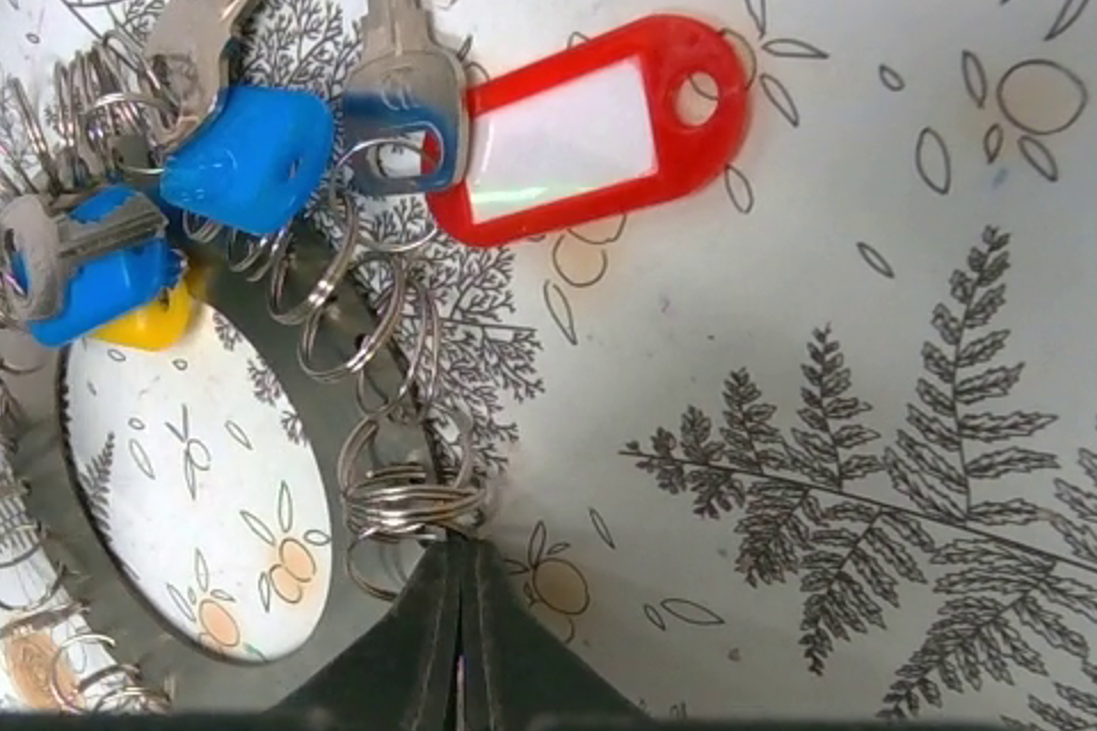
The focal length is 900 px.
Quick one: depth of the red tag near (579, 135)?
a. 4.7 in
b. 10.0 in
a
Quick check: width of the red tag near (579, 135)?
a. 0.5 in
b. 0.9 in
b
